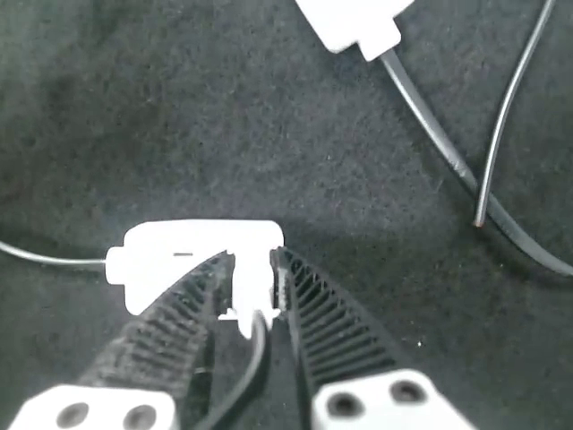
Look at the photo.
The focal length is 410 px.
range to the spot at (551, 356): 14.5 centimeters
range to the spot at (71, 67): 12.8 centimeters
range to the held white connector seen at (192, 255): 12.7 centimeters
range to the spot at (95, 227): 13.8 centimeters
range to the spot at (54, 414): 7.0 centimeters
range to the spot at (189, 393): 8.0 centimeters
